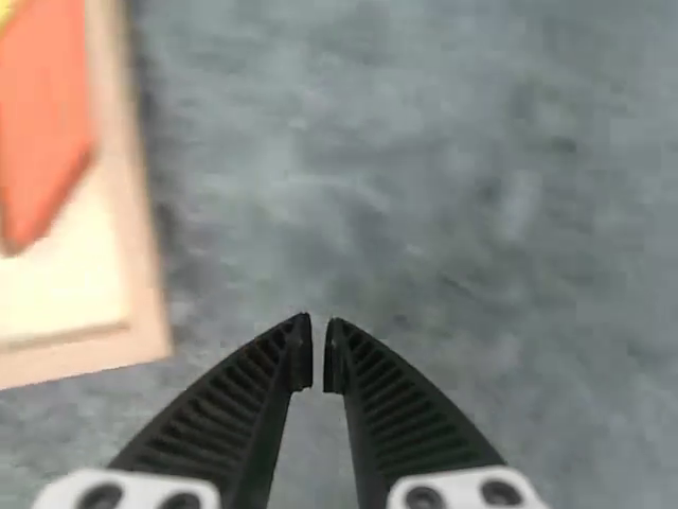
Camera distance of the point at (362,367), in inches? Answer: ~4.4 inches
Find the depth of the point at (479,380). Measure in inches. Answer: ~5.9 inches
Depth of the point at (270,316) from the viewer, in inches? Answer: ~5.7 inches
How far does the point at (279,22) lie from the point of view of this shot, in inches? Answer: ~5.4 inches
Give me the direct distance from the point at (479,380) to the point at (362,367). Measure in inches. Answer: ~2.2 inches
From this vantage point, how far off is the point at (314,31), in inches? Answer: ~5.4 inches
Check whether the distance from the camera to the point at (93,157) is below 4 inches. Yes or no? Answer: no
